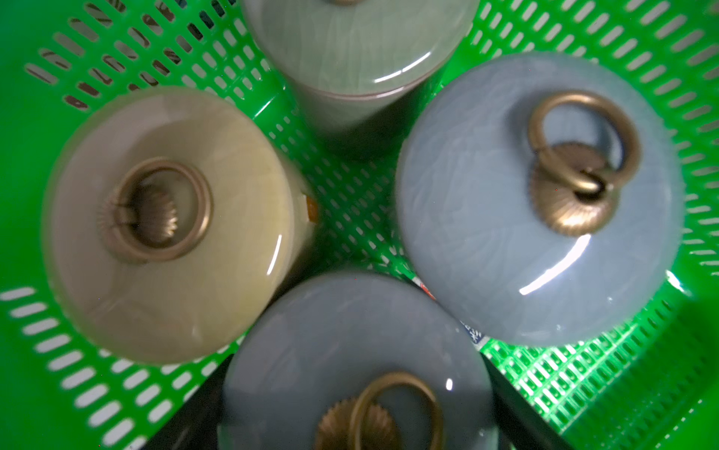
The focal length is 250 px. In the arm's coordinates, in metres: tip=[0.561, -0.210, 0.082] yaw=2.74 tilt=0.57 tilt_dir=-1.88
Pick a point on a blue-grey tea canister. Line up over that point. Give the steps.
Blue-grey tea canister: at (350, 338)
Going straight down, the gripper lands at: (355, 362)
Gap right in the image: about 0.001 m
Gap up in the image: about 0.019 m
Image right, in the arm's axes = (cos(yaw), sin(yaw)) = (cos(2.74), sin(2.74)) = (-0.920, 0.391)
Image up, in the arm's axes = (-sin(yaw), cos(yaw)) = (-0.391, -0.920)
Move = gap right * image right + gap up * image up = 0.001 * (-0.920, 0.391) + 0.019 * (-0.391, -0.920) = (-0.008, -0.017) m
Goal = tip + move = (0.561, -0.210) + (-0.008, -0.017) = (0.553, -0.227) m
Length of the move = sqrt((-0.008)^2 + (-0.017)^2) = 0.019 m
Lined up to begin with (within 0.02 m)? 0.019 < 0.02, so yes
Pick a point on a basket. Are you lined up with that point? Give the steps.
Basket: at (584, 389)
Going straight down, the gripper lands at: (355, 362)
Gap right in the image: about 0.129 m
Gap up in the image: about -0.039 m
Image right, in the arm's axes = (cos(yaw), sin(yaw)) = (cos(2.74), sin(2.74)) = (-0.920, 0.391)
Image up, in the arm's axes = (-sin(yaw), cos(yaw)) = (-0.391, -0.920)
Move = gap right * image right + gap up * image up = 0.129 * (-0.920, 0.391) + (-0.039) * (-0.391, -0.920) = (-0.103, 0.086) m
Goal = tip + move = (0.561, -0.210) + (-0.103, 0.086) = (0.458, -0.124) m
Length of the move = sqrt((-0.103)^2 + 0.086^2) = 0.134 m
Lined up (within 0.02 m)? 0.134 >= 0.02, so no
